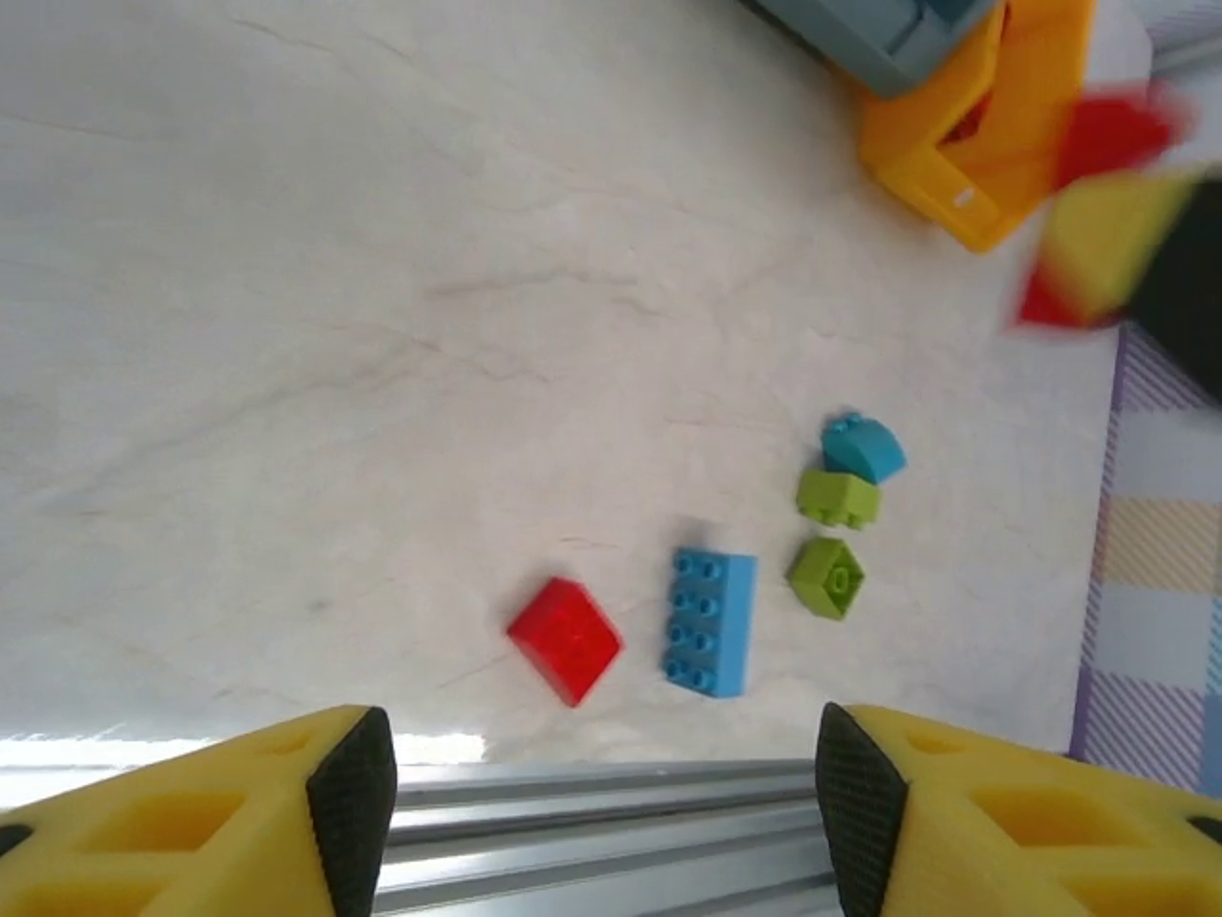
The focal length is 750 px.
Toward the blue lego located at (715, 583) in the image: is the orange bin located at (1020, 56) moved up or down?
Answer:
down
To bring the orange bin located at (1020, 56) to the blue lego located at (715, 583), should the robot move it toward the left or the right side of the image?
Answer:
left
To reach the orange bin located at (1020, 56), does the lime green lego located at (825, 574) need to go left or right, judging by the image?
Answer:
right
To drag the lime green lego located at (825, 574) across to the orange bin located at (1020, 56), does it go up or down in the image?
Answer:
up
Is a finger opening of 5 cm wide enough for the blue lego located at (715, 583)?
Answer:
Yes
